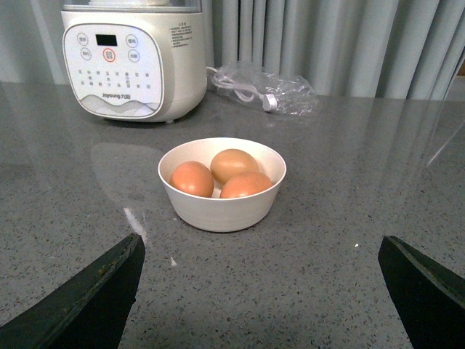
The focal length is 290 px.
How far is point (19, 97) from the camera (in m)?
0.617
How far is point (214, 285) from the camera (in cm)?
21.1
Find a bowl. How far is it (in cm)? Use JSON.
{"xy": [213, 214], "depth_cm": 23.6}
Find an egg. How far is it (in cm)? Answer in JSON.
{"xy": [192, 178], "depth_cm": 26.3}
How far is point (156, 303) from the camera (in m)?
0.198
